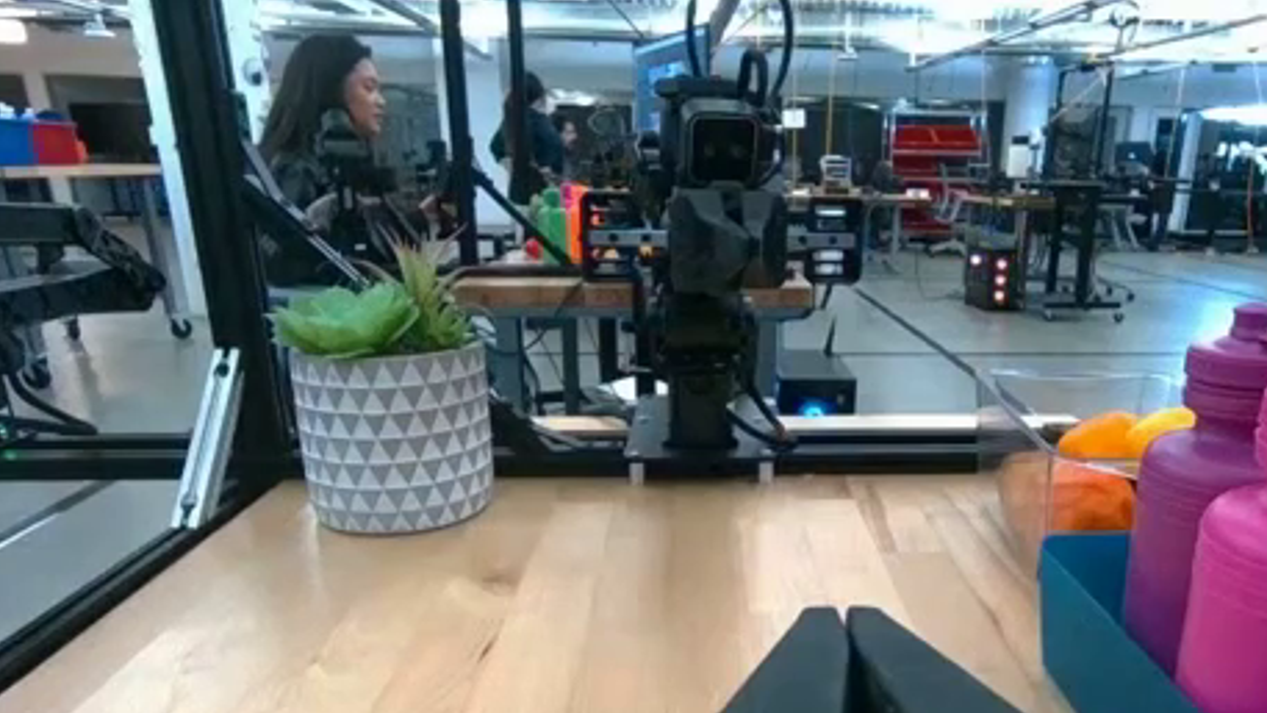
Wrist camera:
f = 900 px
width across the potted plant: 125 mm.
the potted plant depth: 605 mm.
